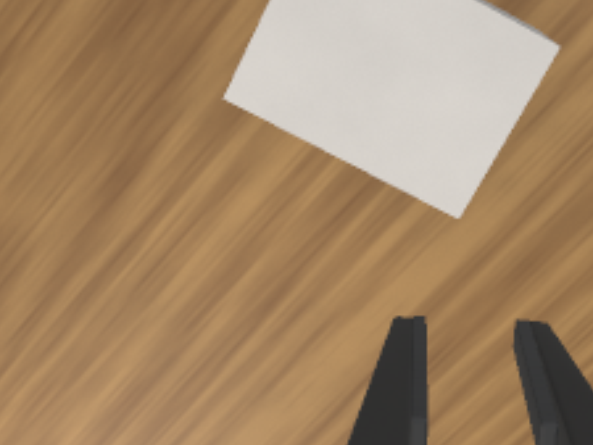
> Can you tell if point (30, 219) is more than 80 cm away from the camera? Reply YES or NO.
NO
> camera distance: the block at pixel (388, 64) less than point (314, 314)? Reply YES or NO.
YES
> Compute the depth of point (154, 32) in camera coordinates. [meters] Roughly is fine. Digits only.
0.28
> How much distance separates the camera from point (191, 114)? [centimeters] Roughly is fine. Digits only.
29
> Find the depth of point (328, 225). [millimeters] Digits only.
300
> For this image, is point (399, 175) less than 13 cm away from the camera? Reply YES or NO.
NO
